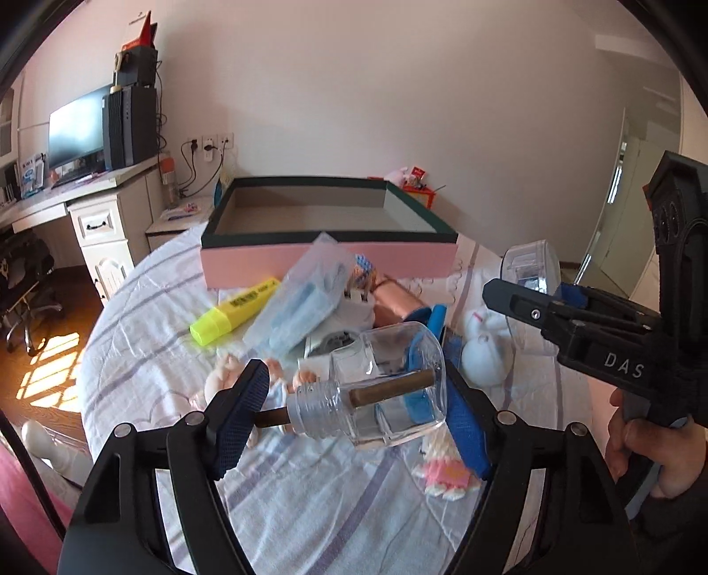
Determine the distance from pixel (444,148) to pixel (197,256). Report lengths in centimetres. 157.8 cm
What is the distance between the camera and pixel (197,256), in centimetres? 30.0 cm
Please tell me the depth of pixel (444,148) as seen from the camera. Report lengths in centimetres. 140.8 cm
Which is farther from the spot the photo was taken from, pixel (125,261) or pixel (182,179)? pixel (182,179)
By what amount is pixel (228,119) deeper than pixel (226,453), in centimetres? 100.7 cm
